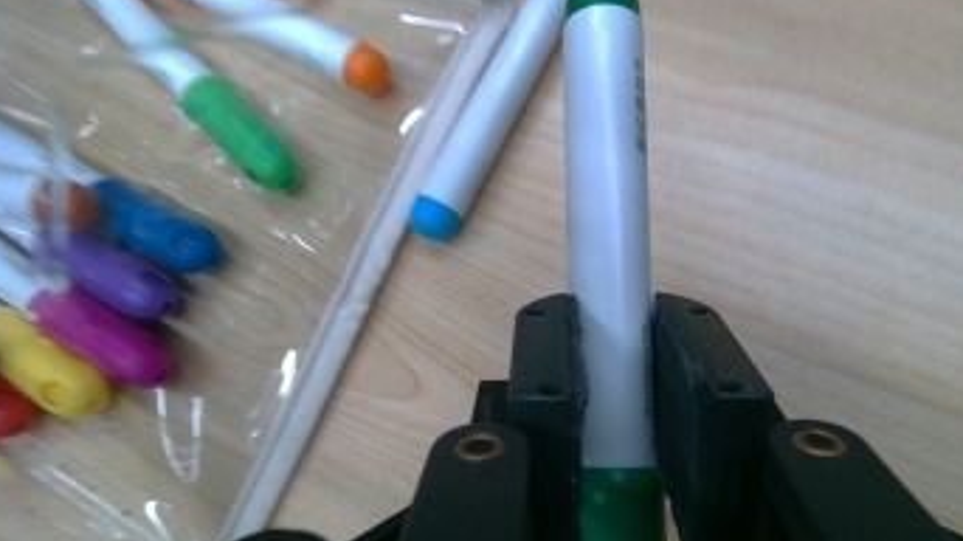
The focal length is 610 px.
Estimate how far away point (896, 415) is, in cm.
16.0
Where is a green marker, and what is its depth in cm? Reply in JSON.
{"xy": [218, 111], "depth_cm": 19.3}
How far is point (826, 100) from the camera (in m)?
0.183
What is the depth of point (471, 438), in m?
0.073
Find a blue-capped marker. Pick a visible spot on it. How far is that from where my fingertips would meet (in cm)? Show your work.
Where the fingertips would meet: pixel (607, 337), depth ≈ 11.2 cm
Blue-capped marker: pixel (457, 170), depth ≈ 17.9 cm
Forward = object depth − fingertip depth = 17.9 − 11.2 = 6.7 cm
Right of the fingertips ≈ -3.9 cm
Down from the fingertips ≈ -4.5 cm
Distance = √(forward² + right² + down²) = √(6.7² + (-3.9)² + (-4.5)²) = 9.0 cm
